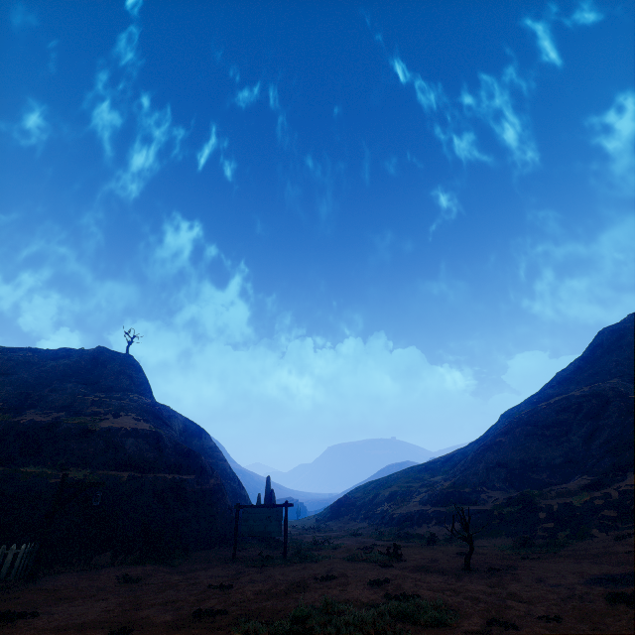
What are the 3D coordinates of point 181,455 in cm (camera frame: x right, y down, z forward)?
(-949, 963, 2209)

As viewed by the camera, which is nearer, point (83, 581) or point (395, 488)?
point (83, 581)

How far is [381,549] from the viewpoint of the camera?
55.8ft

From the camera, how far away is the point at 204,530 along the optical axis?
18141 millimetres

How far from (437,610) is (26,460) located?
21157 mm

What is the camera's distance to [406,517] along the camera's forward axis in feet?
90.4

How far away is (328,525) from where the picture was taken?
38.4m

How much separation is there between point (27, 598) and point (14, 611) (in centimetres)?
164

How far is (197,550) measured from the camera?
1638 cm

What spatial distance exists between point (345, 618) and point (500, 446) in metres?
29.9

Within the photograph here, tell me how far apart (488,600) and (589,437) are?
2358cm

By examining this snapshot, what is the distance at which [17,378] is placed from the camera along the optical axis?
32.0 metres

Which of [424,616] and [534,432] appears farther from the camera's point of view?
[534,432]

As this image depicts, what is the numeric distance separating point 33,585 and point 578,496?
2391 cm

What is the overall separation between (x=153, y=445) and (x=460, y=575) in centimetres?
1905

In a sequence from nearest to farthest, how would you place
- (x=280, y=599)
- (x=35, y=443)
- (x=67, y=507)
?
(x=280, y=599), (x=67, y=507), (x=35, y=443)

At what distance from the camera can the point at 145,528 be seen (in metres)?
14.6

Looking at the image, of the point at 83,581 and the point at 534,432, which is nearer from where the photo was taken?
the point at 83,581

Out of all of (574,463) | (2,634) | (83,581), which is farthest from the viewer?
(574,463)

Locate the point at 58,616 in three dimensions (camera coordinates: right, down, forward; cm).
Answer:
(-572, 659, 700)

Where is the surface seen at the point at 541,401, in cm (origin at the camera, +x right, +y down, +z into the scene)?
(2834, 1062, 4022)

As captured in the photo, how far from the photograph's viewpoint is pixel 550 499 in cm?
1922

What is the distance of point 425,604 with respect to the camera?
676 cm
